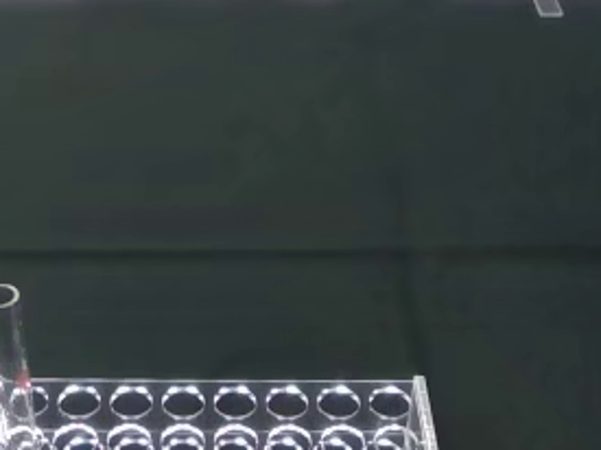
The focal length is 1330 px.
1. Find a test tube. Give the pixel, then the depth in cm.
(5, 411), 56.7 cm
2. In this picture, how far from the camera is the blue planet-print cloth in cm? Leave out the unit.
can't see any blue planet-print cloth
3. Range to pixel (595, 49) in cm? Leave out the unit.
103.1
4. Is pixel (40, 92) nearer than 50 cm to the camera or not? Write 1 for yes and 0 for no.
0
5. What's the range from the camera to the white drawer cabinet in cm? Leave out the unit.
no white drawer cabinet in view
